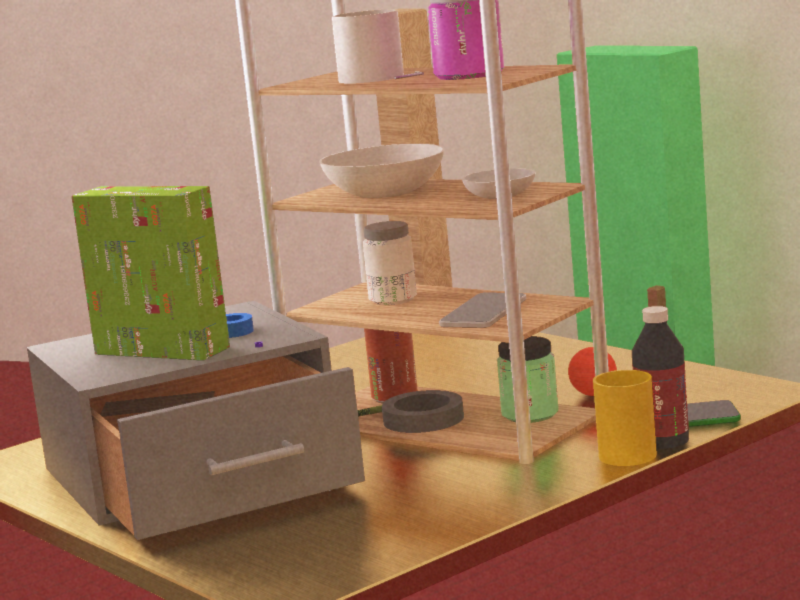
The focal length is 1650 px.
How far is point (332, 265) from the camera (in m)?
4.880
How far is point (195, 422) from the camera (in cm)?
187.1
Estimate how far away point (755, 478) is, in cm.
380.9
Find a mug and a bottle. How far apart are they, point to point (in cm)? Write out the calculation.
Mug: pixel (624, 417), depth ≈ 196.3 cm
Bottle: pixel (665, 377), depth ≈ 200.1 cm
Gap across the image ≈ 7.2 cm
Depth gap = 200.1 - 196.3 = 3.8 cm
Total distance = sqrt(gap across the image^2 + depth gap^2) = sqrt(7.2^2 + 3.8^2) = 8.1 cm
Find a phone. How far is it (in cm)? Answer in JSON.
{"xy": [478, 311], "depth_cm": 209.7}
